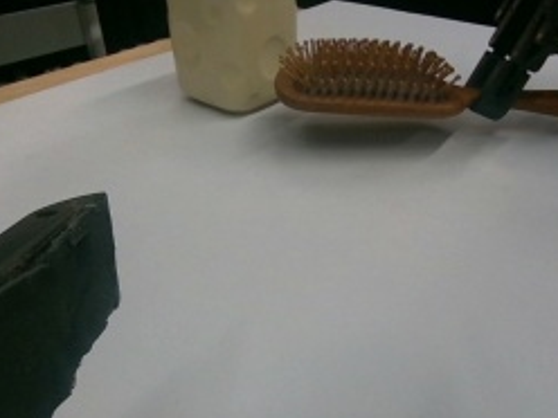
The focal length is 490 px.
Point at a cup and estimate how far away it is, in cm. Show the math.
Pixel: (230, 28)
Endpoints: (169, 31), (295, 31)
Apparent size = 295 - 169 = 126 px
Physical size ~ 9.8 cm
Distance from the camera = focal length * physical size / apparent size = 490 * 9.8 / 126 = 38.1 cm
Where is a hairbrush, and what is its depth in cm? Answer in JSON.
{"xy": [363, 79], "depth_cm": 33.3}
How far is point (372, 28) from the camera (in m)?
0.61
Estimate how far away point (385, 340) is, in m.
0.21
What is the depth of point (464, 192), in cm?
30.6
